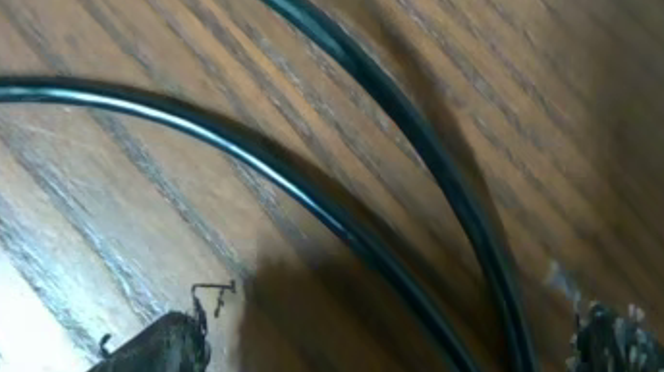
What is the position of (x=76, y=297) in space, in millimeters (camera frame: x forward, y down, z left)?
(118, 20, 46)

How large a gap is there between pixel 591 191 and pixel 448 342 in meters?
0.041

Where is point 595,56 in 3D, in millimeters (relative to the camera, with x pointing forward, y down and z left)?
(123, -26, -54)

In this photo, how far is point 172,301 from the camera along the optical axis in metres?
0.118

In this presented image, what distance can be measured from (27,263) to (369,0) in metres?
0.080

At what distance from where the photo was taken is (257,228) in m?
0.119

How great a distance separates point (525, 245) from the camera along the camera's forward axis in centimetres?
12.0

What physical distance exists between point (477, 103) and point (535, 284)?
0.122ft

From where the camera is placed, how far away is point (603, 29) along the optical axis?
123 mm

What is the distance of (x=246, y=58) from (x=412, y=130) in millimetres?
35

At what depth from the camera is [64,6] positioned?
0.120m

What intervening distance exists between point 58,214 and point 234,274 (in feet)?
0.111

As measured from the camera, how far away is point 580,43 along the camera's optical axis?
123 millimetres

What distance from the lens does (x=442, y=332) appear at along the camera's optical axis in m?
0.119

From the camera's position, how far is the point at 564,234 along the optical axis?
0.397ft

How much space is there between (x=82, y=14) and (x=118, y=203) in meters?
0.037

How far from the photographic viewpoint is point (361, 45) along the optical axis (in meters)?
0.122

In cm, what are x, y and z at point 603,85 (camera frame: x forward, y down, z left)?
(12.3, -2.0, -5.5)
